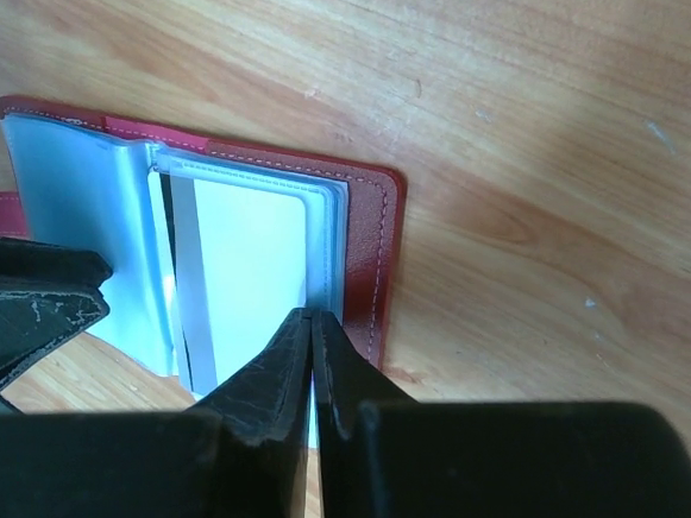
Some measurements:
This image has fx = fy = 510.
Input: Is it the surface at (311, 65) or the surface at (39, 17) that's farther from the camera?
Output: Looks like the surface at (39, 17).
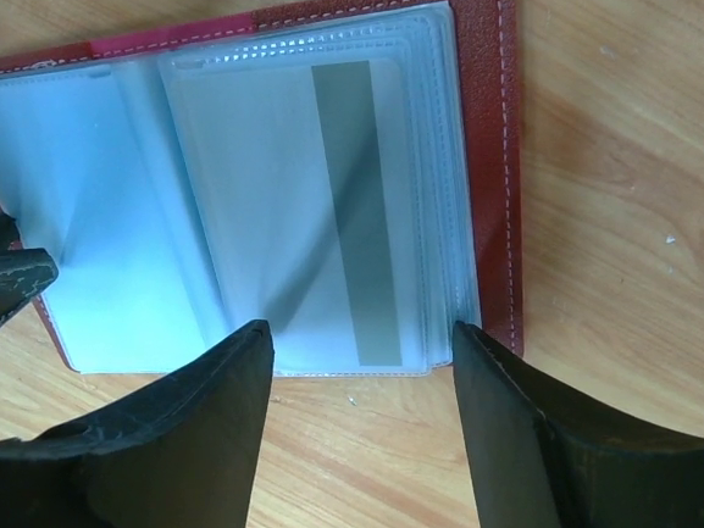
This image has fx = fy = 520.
Input: Is it the surface at (452, 374) or the surface at (613, 282) that's farther from the camera?
Output: Looks like the surface at (452, 374).
